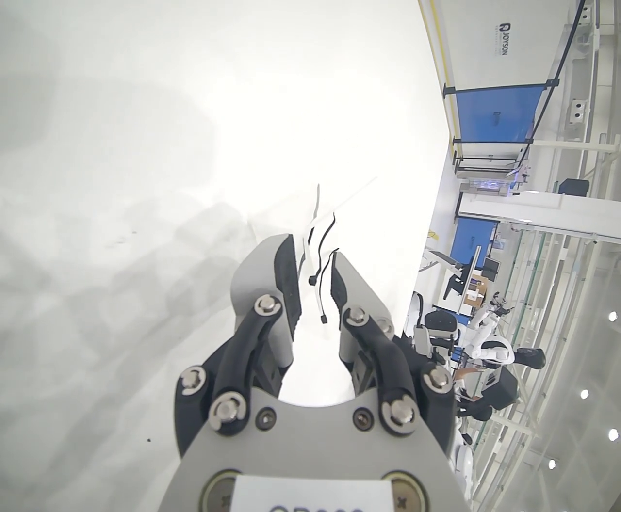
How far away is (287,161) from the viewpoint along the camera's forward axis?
0.161 m

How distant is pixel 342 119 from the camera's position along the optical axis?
0.200 metres

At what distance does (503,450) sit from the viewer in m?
4.004

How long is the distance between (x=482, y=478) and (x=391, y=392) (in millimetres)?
6795

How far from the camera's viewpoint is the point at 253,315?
0.084 metres

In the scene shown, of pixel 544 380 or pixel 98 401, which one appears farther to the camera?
pixel 544 380

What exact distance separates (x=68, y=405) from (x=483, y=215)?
533.7 centimetres

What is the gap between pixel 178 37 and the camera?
9.0 centimetres

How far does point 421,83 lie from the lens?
0.334 m

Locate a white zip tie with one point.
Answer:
[320,304]

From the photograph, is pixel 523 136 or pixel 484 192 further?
pixel 484 192

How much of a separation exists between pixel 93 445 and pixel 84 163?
0.412ft

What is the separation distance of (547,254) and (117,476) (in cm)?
579.9

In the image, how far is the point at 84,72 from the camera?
0.071m

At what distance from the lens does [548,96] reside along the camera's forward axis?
2.363 meters

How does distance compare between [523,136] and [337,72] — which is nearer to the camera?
[337,72]

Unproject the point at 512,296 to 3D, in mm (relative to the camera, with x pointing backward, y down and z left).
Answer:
(-4337, 785, -3819)

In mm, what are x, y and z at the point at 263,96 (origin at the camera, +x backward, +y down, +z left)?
(-132, -93, 30)
